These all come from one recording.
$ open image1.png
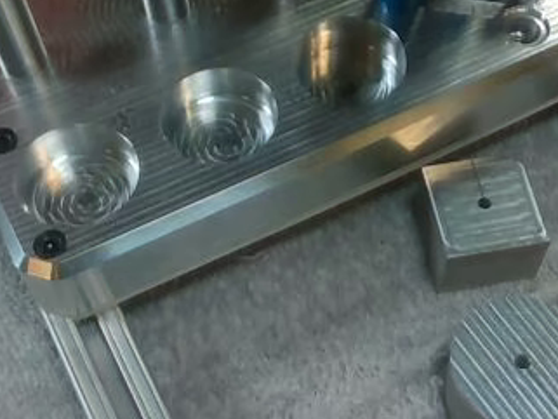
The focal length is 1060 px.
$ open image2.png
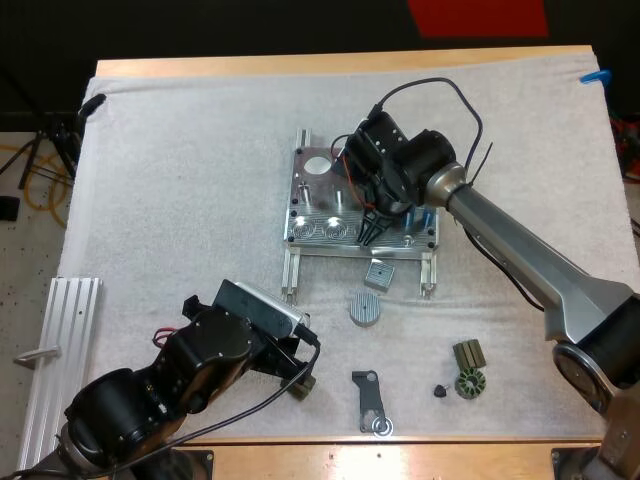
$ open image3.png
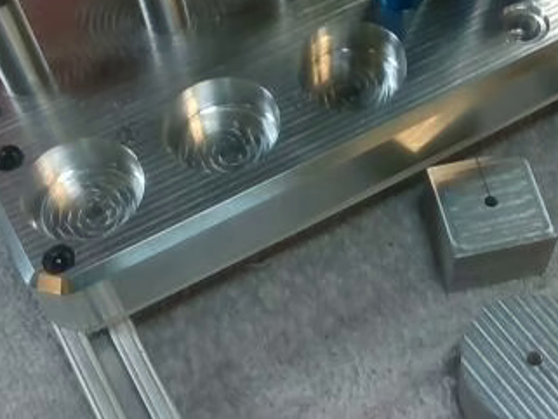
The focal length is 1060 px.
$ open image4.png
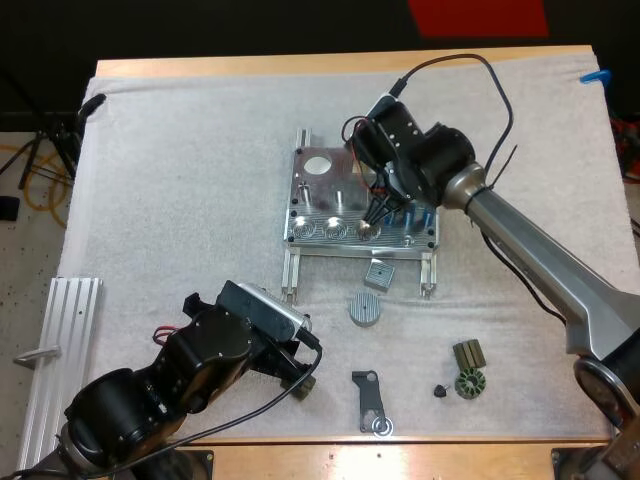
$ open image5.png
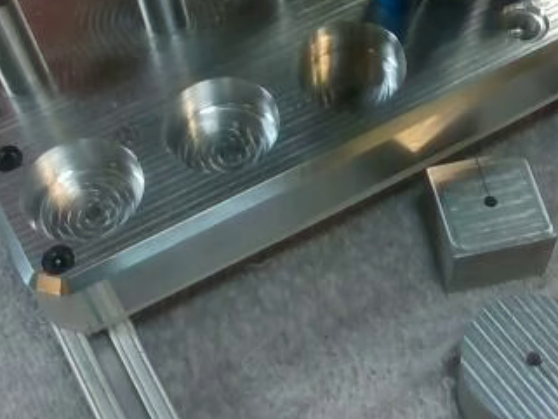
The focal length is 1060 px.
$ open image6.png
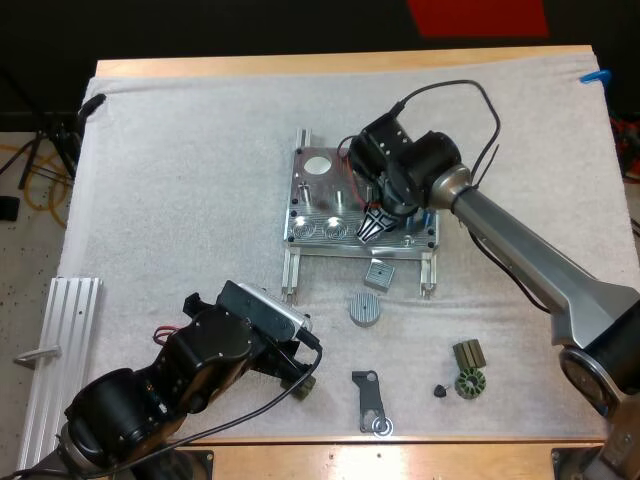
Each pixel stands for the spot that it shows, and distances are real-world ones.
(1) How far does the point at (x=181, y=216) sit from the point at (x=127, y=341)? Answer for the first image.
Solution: 4.8 cm
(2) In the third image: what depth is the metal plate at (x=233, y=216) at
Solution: 36.3 cm
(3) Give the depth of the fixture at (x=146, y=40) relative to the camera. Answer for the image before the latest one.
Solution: 39.6 cm
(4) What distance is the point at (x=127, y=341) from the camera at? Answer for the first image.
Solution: 36.8 cm
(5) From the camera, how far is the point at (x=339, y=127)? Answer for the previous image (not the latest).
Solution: 37.1 cm
